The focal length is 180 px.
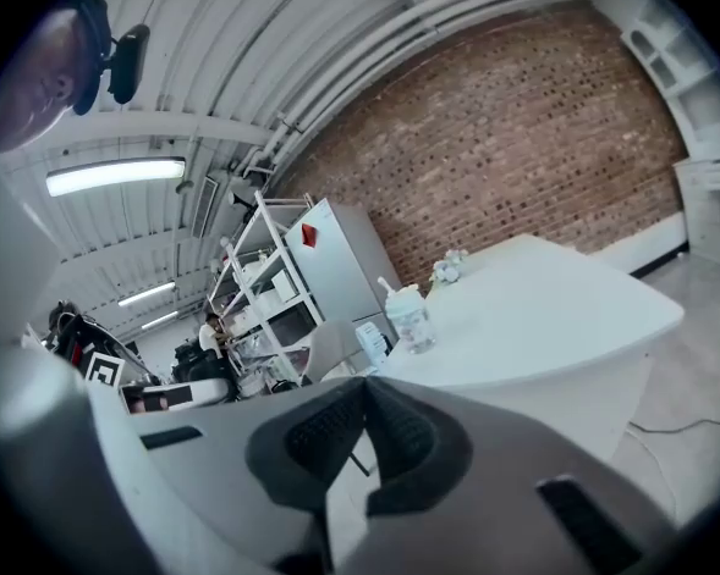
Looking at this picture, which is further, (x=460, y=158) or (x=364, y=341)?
(x=460, y=158)

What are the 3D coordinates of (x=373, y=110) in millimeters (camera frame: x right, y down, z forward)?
(107, -1613, 1280)

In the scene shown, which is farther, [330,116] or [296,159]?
[296,159]

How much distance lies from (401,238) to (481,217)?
0.68 m

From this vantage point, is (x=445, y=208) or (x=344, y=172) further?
(x=344, y=172)

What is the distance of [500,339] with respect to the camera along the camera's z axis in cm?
31.1

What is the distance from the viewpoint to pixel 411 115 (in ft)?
3.79

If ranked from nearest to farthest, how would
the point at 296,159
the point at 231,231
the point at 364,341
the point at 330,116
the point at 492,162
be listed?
1. the point at 364,341
2. the point at 492,162
3. the point at 330,116
4. the point at 296,159
5. the point at 231,231

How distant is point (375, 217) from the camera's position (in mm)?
1634

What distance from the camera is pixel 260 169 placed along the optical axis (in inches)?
67.47

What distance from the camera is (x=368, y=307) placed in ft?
4.06

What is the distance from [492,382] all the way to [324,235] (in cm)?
119.6

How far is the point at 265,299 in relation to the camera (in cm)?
182.6

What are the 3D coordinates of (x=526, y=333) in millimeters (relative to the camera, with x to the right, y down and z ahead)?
(320, 93, 278)

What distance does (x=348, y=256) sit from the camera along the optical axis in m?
1.18

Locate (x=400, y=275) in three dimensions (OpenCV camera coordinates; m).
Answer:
(0.377, -0.114, 1.695)

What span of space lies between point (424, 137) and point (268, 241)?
6.462ft

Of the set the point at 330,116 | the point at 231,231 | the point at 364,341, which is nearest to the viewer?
the point at 364,341

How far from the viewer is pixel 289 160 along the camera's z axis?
188.6cm

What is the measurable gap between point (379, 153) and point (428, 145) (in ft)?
1.42

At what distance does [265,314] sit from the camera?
6.330 feet

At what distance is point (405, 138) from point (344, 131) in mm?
650

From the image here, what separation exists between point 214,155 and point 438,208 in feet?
7.95
